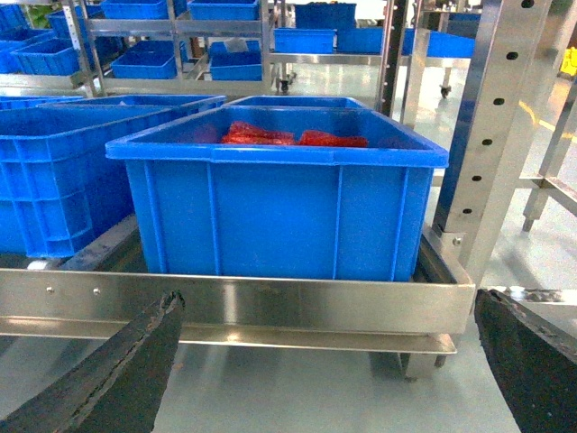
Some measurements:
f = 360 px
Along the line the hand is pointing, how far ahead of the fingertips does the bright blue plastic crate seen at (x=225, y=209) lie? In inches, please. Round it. 11 in.
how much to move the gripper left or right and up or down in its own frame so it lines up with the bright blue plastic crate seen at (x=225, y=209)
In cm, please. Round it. The gripper should go 9 cm left and 12 cm down.
